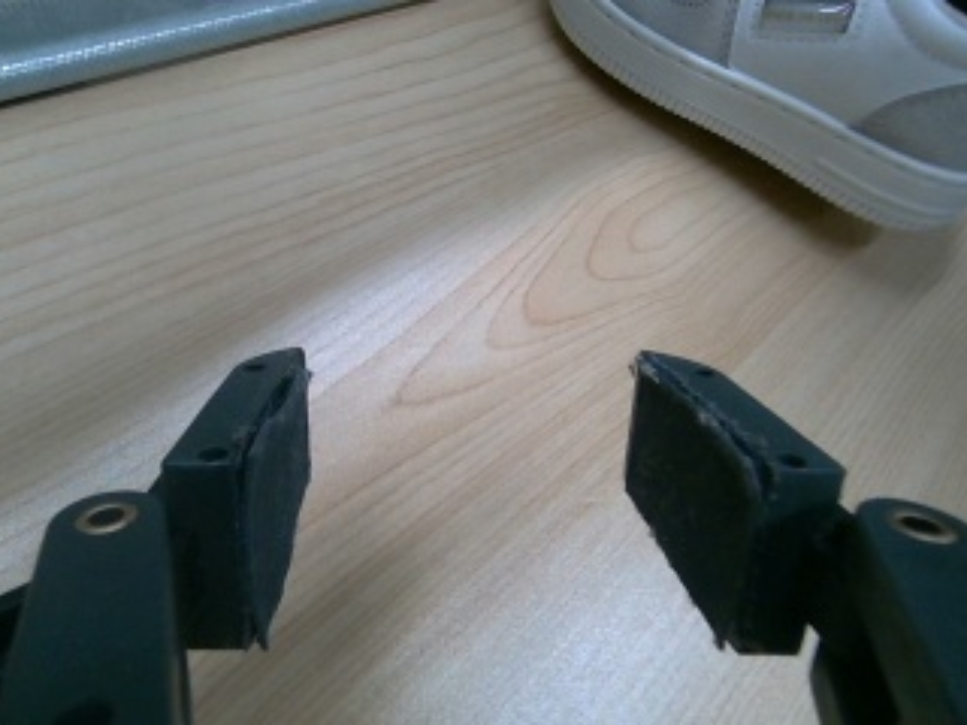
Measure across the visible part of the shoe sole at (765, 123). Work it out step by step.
Real size: about 14.3 cm
Edges: (569, 34), (963, 213)
Size in the image = sqrt((963 - 569)^2 + (213 - 34)^2) = 433 px
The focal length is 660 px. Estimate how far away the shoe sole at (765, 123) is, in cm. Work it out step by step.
Distance from the camera = focal length * real size / size in the image = 660 * 14.3 / 433 = 21.8 cm
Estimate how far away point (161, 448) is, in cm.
12.7
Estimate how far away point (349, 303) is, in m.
0.158
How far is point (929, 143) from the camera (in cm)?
19.2
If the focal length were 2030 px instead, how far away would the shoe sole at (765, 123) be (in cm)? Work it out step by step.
Distance from the camera = focal length * real size / size in the image = 2030 * 14.3 / 433 = 67.0 cm
